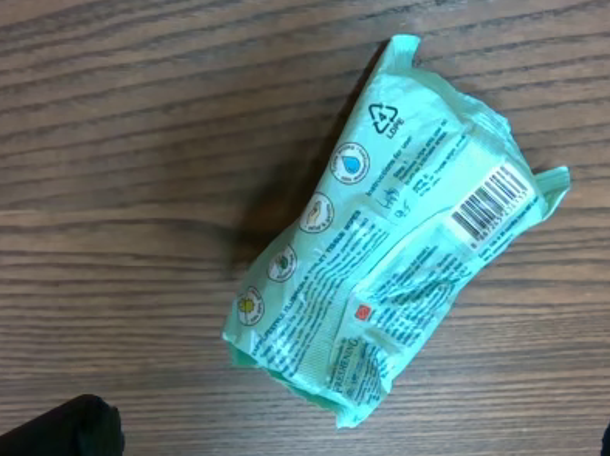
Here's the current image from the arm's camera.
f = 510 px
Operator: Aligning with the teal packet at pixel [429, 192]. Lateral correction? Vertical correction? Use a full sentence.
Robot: Before approaching the teal packet, the arm must first move 24 millimetres to the right and 17 millimetres up.
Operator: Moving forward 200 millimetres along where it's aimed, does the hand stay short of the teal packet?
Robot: No
